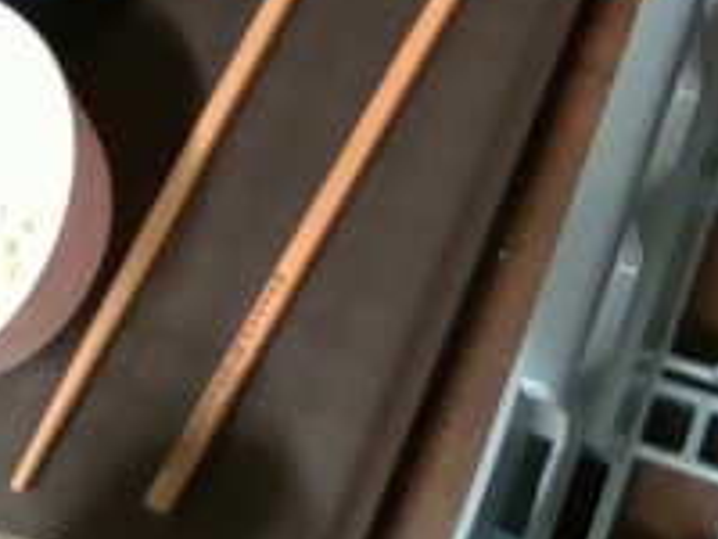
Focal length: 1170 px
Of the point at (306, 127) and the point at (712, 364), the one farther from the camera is the point at (306, 127).
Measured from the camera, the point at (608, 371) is 0.238 m away.
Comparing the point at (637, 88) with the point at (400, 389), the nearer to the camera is the point at (637, 88).
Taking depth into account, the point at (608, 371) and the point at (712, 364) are 0.059 m apart.
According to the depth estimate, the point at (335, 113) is 0.335 m from the camera.
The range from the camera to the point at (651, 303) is 0.248 m.
